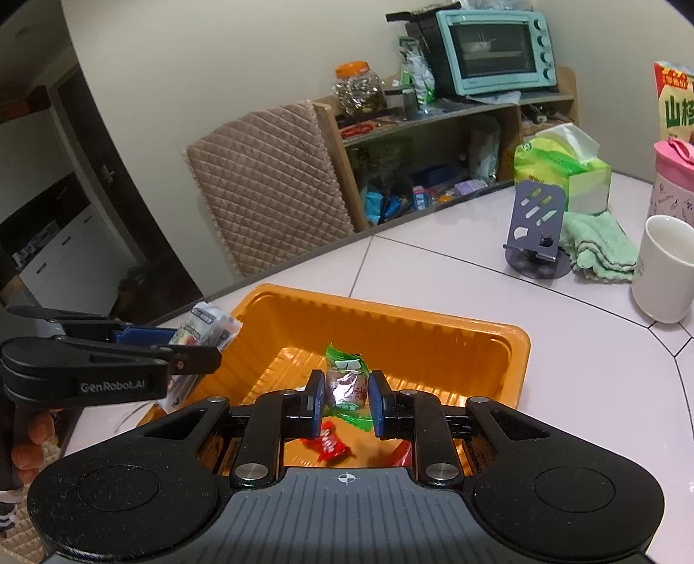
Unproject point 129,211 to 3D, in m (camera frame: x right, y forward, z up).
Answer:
(-2.016, 2.417, 0.818)

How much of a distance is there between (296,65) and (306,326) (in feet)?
3.405

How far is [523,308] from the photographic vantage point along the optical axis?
29.7 centimetres

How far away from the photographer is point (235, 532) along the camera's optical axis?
4.0cm

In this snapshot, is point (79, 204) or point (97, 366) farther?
point (79, 204)

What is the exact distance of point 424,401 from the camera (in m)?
0.091

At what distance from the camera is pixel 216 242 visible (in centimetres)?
127.3

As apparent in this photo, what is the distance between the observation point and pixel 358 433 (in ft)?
0.832

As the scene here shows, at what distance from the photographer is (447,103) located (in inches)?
33.80

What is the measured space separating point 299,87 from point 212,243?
72.1 centimetres

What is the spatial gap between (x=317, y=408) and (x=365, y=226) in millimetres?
871

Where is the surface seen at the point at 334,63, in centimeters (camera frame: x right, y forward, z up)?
(-4.7, 92.2, 83.7)

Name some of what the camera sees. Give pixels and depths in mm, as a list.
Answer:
- tray (515, 347): 193 mm
- green-wrapped candy (344, 382): 136 mm
- green cloth (598, 251): 269 mm

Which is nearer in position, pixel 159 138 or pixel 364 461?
pixel 364 461

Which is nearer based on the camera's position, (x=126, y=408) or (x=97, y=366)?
(x=97, y=366)

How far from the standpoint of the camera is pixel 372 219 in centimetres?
97.7

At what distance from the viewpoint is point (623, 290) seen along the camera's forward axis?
0.260 metres

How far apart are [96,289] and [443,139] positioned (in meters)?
2.613
